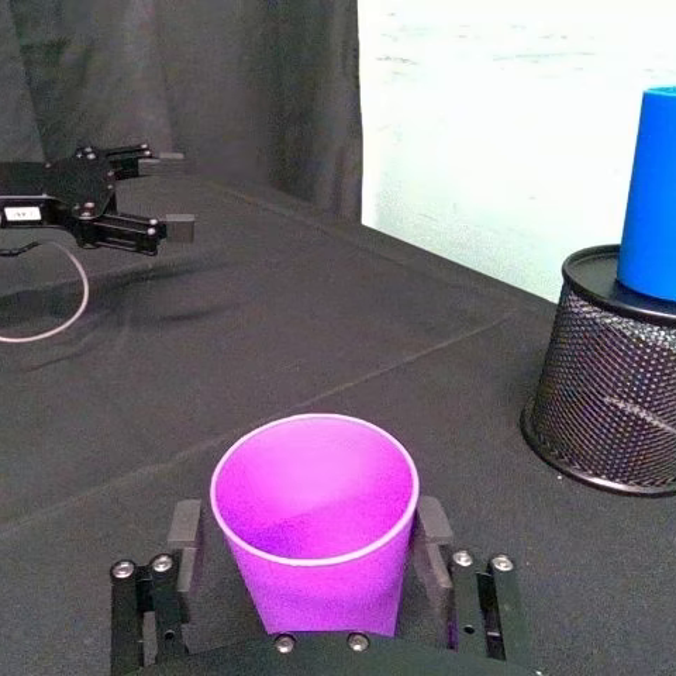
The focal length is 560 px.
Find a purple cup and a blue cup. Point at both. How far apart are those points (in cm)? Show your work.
Purple cup: pixel (316, 492), depth ≈ 17.8 cm
Blue cup: pixel (669, 240), depth ≈ 22.7 cm
Offset in the image plane ≈ 17.6 cm
Depth offset = 22.7 - 17.8 = 4.9 cm
Distance = √(offset in the image plane² + depth offset²) = √(17.6² + 4.9²) = 18.3 cm
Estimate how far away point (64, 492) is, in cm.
28.3
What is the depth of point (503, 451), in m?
0.30
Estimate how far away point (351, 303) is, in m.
0.46
